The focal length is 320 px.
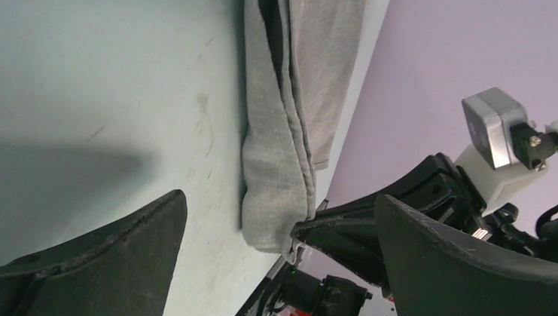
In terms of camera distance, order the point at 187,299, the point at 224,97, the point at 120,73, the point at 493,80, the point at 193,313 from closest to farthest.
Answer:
the point at 120,73 → the point at 224,97 → the point at 187,299 → the point at 193,313 → the point at 493,80

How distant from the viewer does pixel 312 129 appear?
1.185 ft

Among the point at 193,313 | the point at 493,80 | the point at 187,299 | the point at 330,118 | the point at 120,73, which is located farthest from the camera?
the point at 493,80

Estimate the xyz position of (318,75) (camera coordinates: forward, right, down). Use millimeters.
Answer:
(321, 39, -82)

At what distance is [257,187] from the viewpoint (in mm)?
245

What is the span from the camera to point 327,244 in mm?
254

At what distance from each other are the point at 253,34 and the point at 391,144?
648 mm

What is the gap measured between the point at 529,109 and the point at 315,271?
0.63 m

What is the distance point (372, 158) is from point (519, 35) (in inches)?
14.84

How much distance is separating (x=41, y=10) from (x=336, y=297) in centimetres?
53.2

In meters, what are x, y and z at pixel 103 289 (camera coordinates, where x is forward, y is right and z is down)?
(0.081, -0.044, 0.033)

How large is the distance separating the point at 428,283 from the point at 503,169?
0.475 ft

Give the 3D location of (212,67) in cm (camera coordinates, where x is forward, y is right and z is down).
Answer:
(16.5, -3.4, -4.6)

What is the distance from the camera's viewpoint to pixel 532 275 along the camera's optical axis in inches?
2.24

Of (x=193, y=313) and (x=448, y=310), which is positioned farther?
(x=193, y=313)

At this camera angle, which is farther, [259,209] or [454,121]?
[454,121]

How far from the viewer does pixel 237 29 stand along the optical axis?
0.17m

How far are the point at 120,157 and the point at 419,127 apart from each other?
71.3 centimetres

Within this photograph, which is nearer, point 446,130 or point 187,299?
point 187,299

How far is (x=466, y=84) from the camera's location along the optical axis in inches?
26.61

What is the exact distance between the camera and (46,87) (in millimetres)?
93

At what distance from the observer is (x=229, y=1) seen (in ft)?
0.52

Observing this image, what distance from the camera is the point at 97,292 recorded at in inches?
3.10
